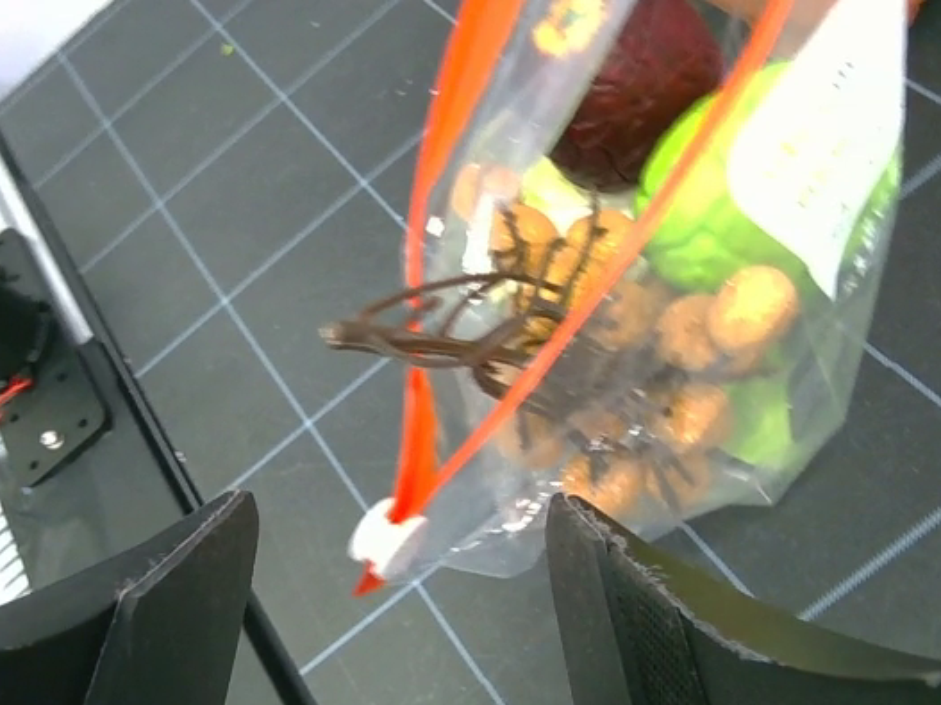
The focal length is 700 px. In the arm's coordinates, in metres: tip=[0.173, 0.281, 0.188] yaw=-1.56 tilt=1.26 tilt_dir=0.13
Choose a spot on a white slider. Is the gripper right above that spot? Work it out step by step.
White slider: pixel (395, 545)
Spot straight below the gripper: (538, 607)
Offset right in the image ≈ -0.014 m
Offset up in the image ≈ 0.000 m
Image right, in the arm's axes = (cos(yaw), sin(yaw)) = (cos(-1.56), sin(-1.56)) = (0.011, -1.000)
Image up, in the arm's axes = (-sin(yaw), cos(yaw)) = (1.000, 0.011)
Move = offset right × image right + offset up × image up = -0.014 × (0.011, -1.000) + 0.000 × (1.000, 0.011) = (0.000, 0.014) m
Target = tip + move = (0.173, 0.281) + (0.000, 0.014) = (0.173, 0.295) m
Length of the move = √(0.000² + 0.014²) = 0.014 m
Lined up (within 0.02 m)? 0.014 < 0.02, so yes
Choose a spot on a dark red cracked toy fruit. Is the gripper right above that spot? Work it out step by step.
Dark red cracked toy fruit: pixel (665, 61)
Spot straight below the gripper: (538, 607)
Offset right in the image ≈ 0.071 m
Offset up in the image ≈ 0.145 m
Image right, in the arm's axes = (cos(yaw), sin(yaw)) = (cos(-1.56), sin(-1.56)) = (0.011, -1.000)
Image up, in the arm's axes = (-sin(yaw), cos(yaw)) = (1.000, 0.011)
Move = offset right × image right + offset up × image up = 0.071 × (0.011, -1.000) + 0.145 × (1.000, 0.011) = (0.146, -0.069) m
Target = tip + move = (0.173, 0.281) + (0.146, -0.069) = (0.319, 0.212) m
Length of the move = √(0.146² + (-0.069)²) = 0.161 m
Lined up (within 0.02 m)? 0.161 ≥ 0.02, so no
